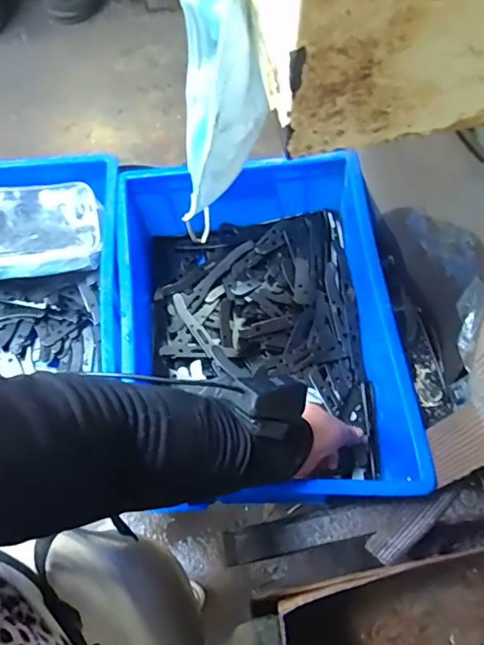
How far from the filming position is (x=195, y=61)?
0.397 meters

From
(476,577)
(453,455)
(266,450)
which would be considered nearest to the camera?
(266,450)

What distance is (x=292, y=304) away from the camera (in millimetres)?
641

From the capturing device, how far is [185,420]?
1.043ft

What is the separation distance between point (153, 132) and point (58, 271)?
44.45 inches

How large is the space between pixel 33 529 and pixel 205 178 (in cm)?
25.9

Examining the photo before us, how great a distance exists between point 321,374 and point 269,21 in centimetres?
38.5

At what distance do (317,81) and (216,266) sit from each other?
1.423 feet

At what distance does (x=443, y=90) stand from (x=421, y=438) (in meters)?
0.332

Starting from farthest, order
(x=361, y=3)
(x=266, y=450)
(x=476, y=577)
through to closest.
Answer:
(x=476, y=577), (x=266, y=450), (x=361, y=3)

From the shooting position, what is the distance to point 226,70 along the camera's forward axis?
0.317 m

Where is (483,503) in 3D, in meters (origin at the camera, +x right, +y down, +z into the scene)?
(0.253, 0.191, 0.513)

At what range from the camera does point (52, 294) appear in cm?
66.7

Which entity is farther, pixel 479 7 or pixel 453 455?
pixel 453 455

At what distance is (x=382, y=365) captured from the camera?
0.595 m

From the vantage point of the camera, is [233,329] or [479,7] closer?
[479,7]

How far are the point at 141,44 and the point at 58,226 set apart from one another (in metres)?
1.430

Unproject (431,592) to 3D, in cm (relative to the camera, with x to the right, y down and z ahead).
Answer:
(20.7, 29.4, 52.3)

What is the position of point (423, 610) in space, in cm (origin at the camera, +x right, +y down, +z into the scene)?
(19.6, 31.1, 51.6)

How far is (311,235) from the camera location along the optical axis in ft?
2.222

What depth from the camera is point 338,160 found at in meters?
0.631

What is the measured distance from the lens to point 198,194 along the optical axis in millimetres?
389

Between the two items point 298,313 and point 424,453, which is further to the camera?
point 298,313
